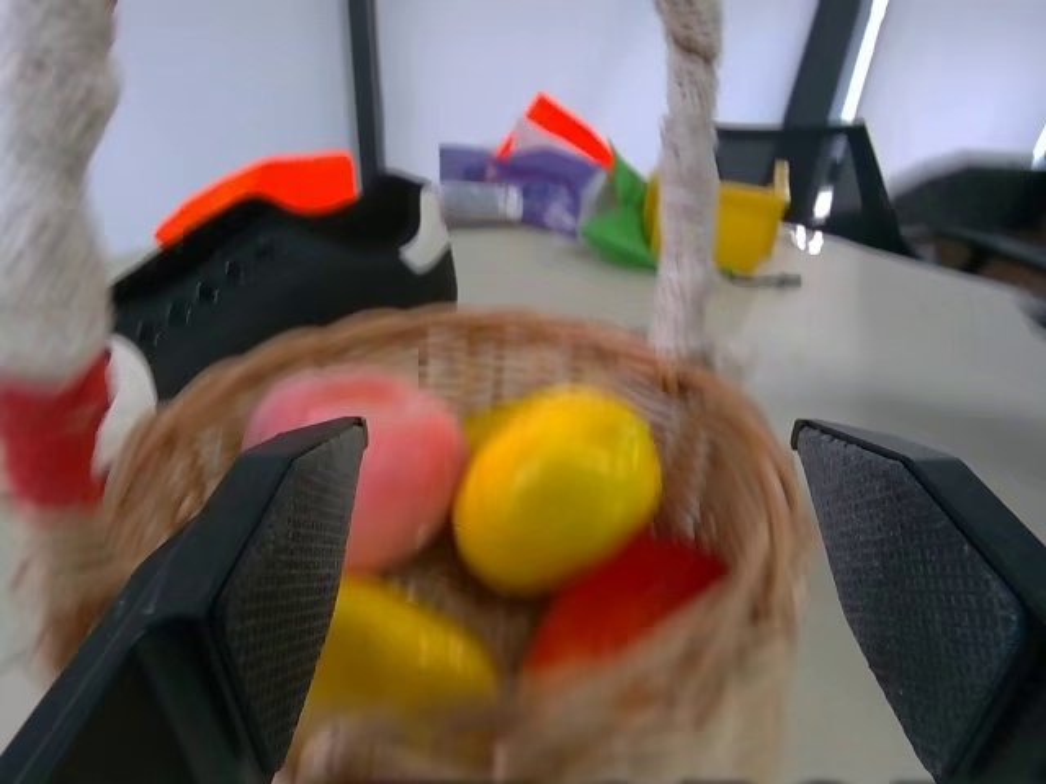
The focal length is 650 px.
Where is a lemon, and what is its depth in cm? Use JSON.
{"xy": [561, 485], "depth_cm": 18.7}
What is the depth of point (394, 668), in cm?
17.0
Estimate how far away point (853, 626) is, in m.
0.09
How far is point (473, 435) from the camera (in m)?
0.24
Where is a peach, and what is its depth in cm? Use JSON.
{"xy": [415, 456], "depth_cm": 20.9}
